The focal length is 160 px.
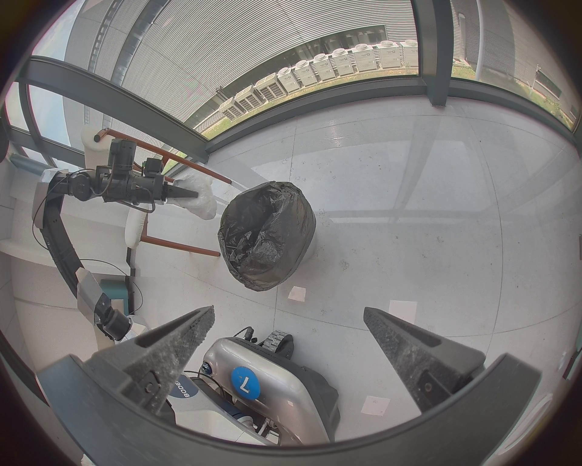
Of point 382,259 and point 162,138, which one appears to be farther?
point 162,138

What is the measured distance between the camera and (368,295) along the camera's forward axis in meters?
0.446

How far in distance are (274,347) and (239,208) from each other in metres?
0.448

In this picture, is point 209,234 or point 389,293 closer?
point 389,293

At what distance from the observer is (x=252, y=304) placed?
2.161ft

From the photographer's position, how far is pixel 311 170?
0.620m

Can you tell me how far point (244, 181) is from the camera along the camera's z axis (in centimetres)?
81.5

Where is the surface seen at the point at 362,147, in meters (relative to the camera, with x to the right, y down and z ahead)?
(0.279, -0.331, 0.522)

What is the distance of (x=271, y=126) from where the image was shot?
79.2 cm

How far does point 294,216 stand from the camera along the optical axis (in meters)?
0.357

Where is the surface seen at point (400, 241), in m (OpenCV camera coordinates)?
(0.342, 0.020, 0.422)

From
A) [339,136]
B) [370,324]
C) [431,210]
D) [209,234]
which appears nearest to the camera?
[370,324]

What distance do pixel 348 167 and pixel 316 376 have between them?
2.408ft

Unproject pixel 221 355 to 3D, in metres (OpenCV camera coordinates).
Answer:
(-0.209, 0.373, 0.388)

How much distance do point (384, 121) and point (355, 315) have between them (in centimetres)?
73.0

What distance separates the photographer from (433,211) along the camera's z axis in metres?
0.377

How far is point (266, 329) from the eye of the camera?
0.603 m

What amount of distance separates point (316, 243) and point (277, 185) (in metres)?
0.264

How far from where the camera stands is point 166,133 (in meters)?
0.785

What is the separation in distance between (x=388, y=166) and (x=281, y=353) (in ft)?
2.385

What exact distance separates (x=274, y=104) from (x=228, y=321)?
46.05 inches

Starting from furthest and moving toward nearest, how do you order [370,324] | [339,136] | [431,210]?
[339,136] → [431,210] → [370,324]

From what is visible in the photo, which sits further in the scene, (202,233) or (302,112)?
(202,233)
